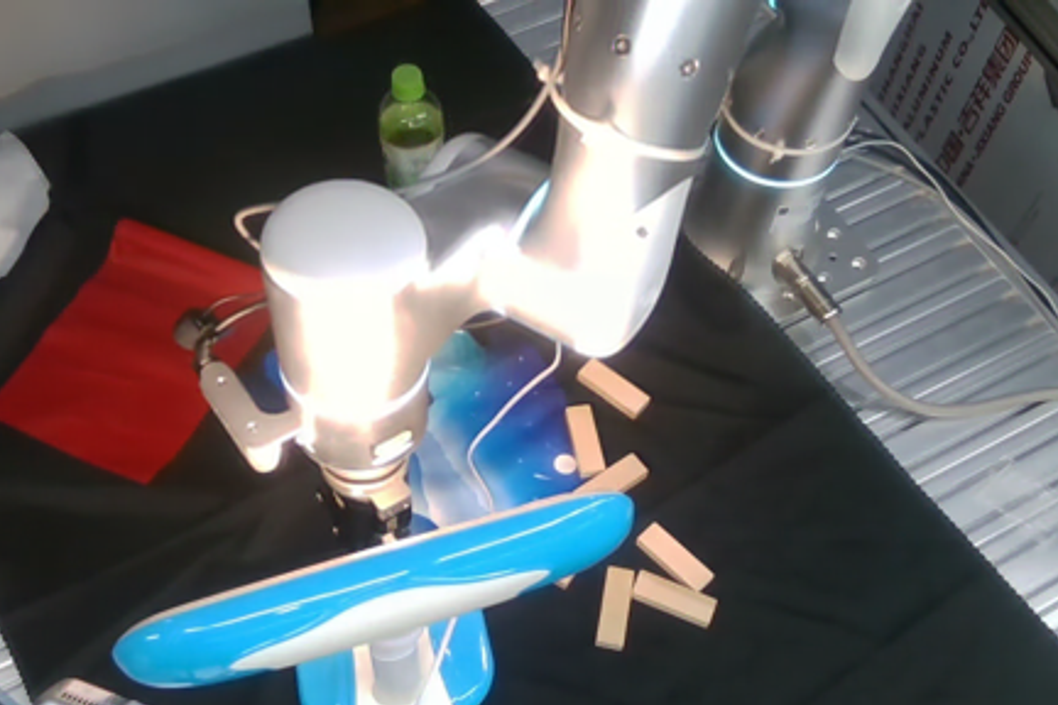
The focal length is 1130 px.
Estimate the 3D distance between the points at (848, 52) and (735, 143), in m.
0.16
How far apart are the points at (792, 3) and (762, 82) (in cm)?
9.2
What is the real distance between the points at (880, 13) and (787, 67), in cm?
10.0
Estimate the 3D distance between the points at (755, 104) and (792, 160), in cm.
6.9
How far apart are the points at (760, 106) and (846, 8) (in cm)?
14.0
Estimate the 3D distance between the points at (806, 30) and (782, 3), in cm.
3.0
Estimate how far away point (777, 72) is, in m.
0.99
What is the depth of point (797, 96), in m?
0.99
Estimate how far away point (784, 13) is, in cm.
93.8
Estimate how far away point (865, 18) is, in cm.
89.3
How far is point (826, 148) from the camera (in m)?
1.05
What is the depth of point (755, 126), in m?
1.04
